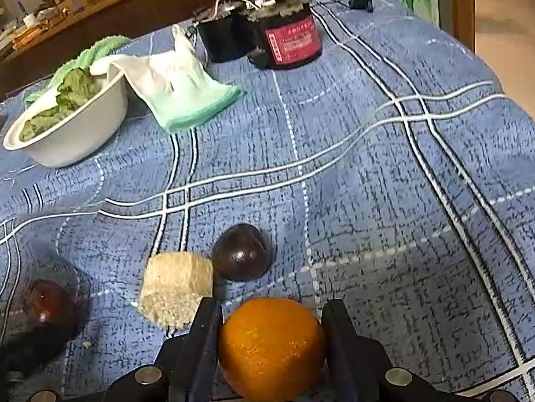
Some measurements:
To crop away whatever lies beyond the orange at pixel (272, 348), on the side opposite the pale block at pixel (175, 286), which edge of the image would you trim, left or right?
right
Would the pale block at pixel (175, 286) need a longer hook than the orange at pixel (272, 348) to pull it in to the camera?
yes
Suppose the image is mirrored top-to-bottom; is the orange at pixel (272, 348) then positioned higher in it than the dark round fruit at pixel (242, 250)?
yes
If the image were rotated by two quarter turns, would the pale block at pixel (175, 286) sit on the left or right?
right
